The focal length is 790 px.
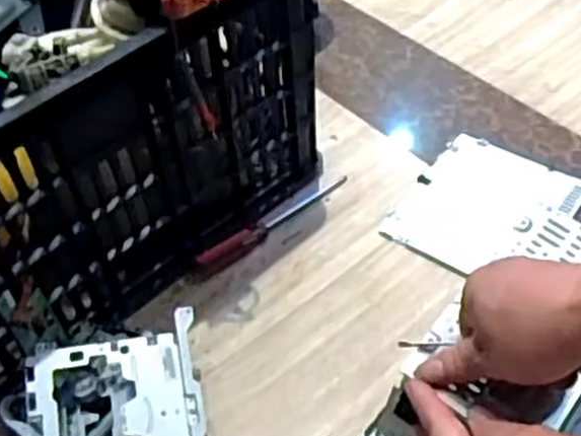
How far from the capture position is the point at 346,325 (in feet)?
2.496

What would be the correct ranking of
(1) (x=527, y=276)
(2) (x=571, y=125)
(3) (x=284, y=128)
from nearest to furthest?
1. (1) (x=527, y=276)
2. (3) (x=284, y=128)
3. (2) (x=571, y=125)

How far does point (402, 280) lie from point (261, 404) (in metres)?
0.189

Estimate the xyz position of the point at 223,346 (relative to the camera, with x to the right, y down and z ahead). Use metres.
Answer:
(-0.064, 0.123, 0.756)

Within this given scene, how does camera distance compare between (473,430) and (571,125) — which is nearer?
(473,430)

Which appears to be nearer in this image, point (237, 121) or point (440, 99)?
point (237, 121)

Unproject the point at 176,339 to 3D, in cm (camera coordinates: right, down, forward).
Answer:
(-10.0, 10.7, 69.3)

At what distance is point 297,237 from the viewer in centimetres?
85.0

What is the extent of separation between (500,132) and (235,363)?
1.355ft

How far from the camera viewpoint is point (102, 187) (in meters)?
0.676

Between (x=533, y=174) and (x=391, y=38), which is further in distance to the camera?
(x=391, y=38)

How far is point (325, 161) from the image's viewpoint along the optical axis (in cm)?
90.6

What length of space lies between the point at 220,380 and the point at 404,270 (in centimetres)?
21.4

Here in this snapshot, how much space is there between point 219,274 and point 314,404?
18.0 cm

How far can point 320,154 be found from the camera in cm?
90.9

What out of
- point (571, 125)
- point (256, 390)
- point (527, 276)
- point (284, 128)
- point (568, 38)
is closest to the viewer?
point (527, 276)

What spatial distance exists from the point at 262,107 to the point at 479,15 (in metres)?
0.444

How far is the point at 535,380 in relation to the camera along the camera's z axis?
1.412 ft

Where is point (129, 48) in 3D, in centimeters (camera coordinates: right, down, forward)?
(-12.4, -13.0, 60.3)

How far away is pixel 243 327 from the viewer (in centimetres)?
77.4

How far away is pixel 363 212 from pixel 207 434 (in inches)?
12.15

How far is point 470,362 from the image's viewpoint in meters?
0.458

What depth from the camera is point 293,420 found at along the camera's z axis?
2.295 ft
